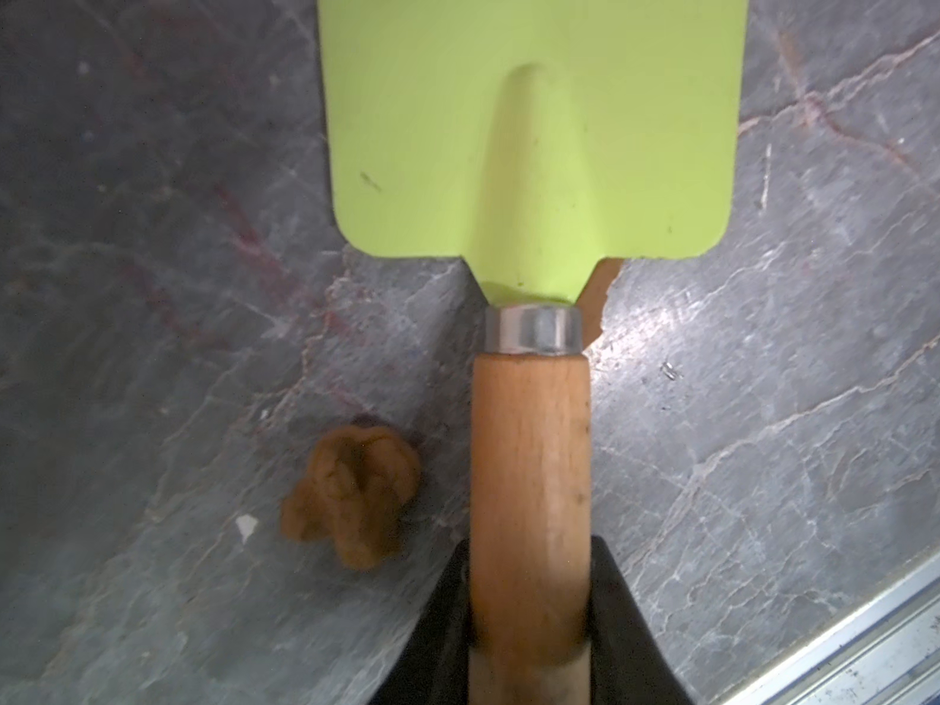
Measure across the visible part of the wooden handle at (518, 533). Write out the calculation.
True span ≈ 2.1 cm
Opposite edges: (470, 533), (589, 533)
Span in pixels = 589 - 470 = 119 px
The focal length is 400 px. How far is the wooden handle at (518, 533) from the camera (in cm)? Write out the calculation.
Distance from the camera = focal length * true span / span in pixels = 400 * 2.1 / 119 = 7.1 cm
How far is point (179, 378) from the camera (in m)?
0.07
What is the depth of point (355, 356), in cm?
8.0
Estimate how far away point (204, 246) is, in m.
0.07
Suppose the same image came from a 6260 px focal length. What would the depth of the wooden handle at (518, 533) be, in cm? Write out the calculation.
Distance from the camera = focal length * true span / span in pixels = 6260 * 2.1 / 119 = 110.5 cm
